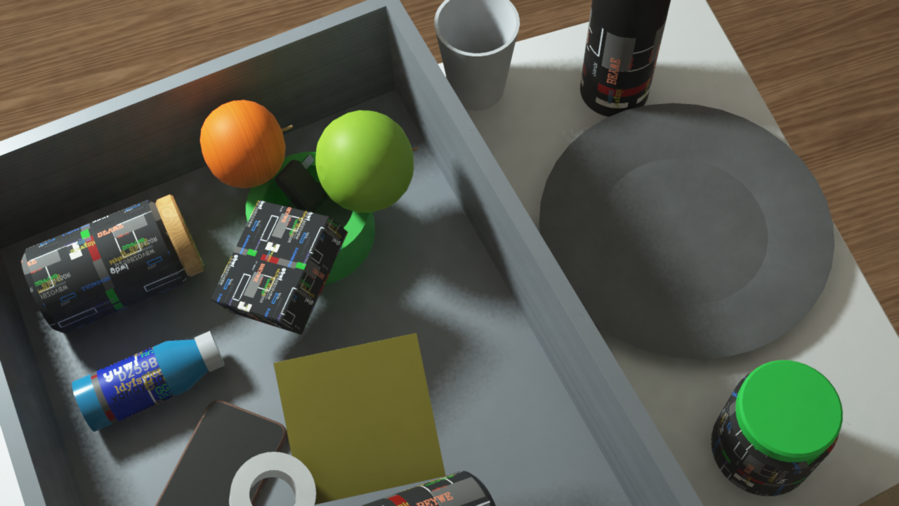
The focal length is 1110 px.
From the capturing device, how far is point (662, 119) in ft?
3.253

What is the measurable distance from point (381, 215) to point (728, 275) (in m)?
0.300

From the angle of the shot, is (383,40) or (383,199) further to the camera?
(383,40)

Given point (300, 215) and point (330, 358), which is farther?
point (300, 215)

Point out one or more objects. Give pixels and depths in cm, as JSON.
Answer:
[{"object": "tile", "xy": [361, 417], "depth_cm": 77.7}, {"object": "cup", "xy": [477, 36], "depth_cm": 100.4}]

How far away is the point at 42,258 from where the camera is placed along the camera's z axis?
0.864 metres

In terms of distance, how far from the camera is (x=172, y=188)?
97.9cm

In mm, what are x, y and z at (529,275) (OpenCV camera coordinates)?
(61, 17, 842)

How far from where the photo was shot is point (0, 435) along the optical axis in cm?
87.8

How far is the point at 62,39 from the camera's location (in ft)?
6.319

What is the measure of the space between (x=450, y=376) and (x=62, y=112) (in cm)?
120.8

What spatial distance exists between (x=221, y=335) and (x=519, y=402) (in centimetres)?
25.1

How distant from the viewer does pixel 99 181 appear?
3.082ft

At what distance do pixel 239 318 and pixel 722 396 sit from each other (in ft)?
1.306

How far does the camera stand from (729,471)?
2.732 ft

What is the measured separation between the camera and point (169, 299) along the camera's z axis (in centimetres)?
92.8

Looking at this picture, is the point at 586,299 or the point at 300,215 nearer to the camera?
the point at 300,215

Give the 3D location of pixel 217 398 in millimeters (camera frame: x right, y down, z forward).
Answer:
(-186, 116, 886)
